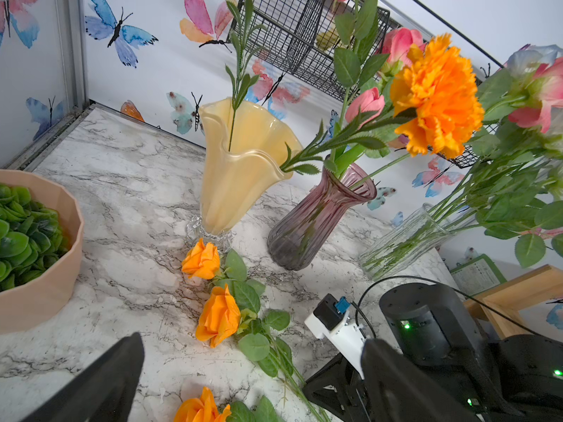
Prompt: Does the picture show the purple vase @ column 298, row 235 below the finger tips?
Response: No.

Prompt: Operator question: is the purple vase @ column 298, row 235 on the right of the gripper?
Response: Yes.

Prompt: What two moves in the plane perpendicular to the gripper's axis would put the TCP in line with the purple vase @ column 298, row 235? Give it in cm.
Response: Right by 8.7 centimeters, down by 13.8 centimeters.

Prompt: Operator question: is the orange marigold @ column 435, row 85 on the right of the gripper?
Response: Yes.

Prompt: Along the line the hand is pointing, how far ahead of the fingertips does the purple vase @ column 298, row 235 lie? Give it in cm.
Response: Approx. 30.8 centimeters.

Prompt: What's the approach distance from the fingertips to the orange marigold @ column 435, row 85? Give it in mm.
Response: Approx. 108 millimeters.

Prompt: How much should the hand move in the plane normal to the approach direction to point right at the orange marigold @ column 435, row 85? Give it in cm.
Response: Right by 11.8 centimeters, up by 8.9 centimeters.

